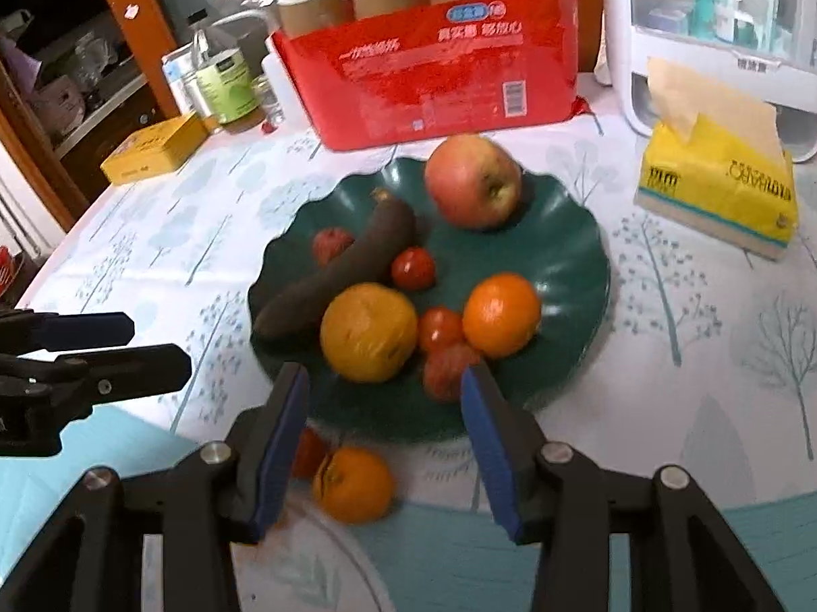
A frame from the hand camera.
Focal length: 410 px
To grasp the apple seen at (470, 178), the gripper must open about 2.7 in.
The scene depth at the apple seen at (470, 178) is 10.4 in.
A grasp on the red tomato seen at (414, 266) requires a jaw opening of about 1.1 in.
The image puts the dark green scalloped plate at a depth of 10.8 in.
